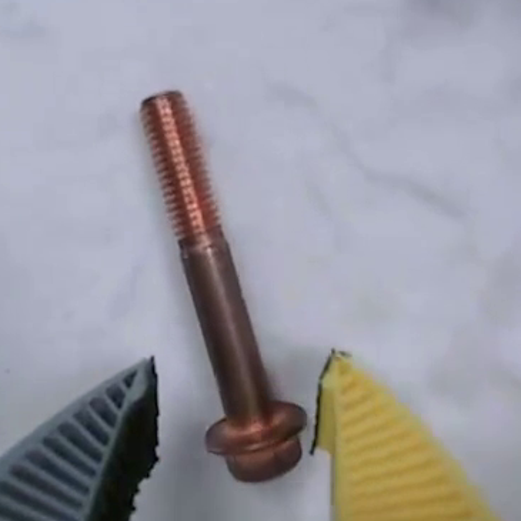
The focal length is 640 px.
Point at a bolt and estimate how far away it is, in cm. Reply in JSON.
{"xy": [213, 291], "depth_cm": 12.7}
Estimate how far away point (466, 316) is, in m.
0.128
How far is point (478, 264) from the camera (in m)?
0.126
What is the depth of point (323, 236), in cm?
13.0
